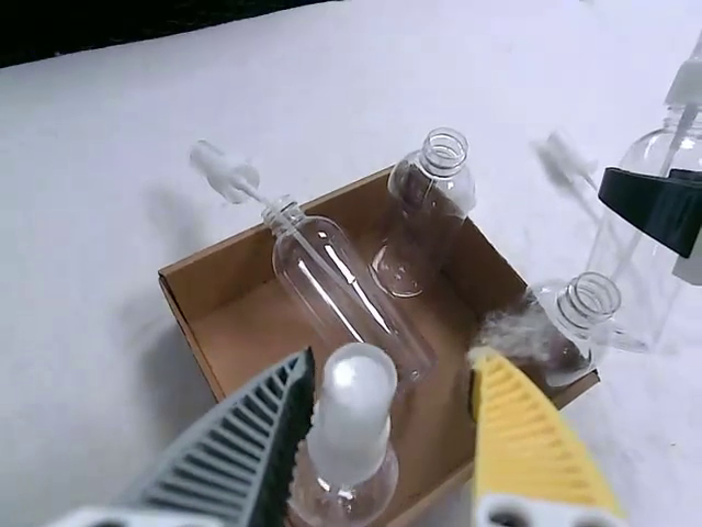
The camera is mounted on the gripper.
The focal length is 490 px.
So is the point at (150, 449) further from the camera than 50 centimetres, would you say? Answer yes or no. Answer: No.
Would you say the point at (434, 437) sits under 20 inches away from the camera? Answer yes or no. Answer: Yes.
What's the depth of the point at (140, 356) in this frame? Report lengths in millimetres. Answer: 267 millimetres.
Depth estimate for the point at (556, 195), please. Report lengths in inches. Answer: 13.8 inches.
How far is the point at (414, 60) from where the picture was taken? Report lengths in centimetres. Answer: 41.3 centimetres.
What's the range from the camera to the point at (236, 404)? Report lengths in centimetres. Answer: 10.0 centimetres.
